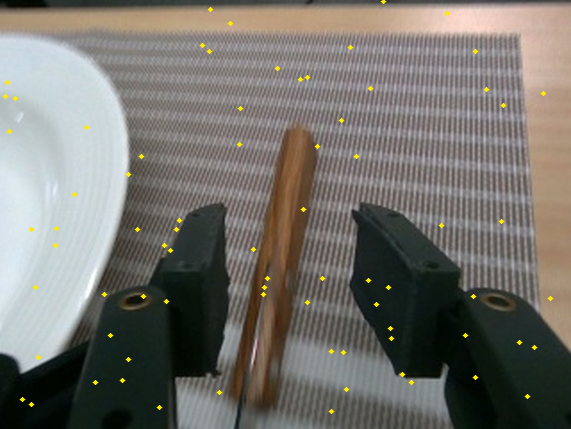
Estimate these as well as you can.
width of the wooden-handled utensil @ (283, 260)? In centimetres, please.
1.4
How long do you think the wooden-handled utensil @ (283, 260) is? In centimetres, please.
10.0
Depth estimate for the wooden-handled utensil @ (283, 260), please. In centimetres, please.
12.7
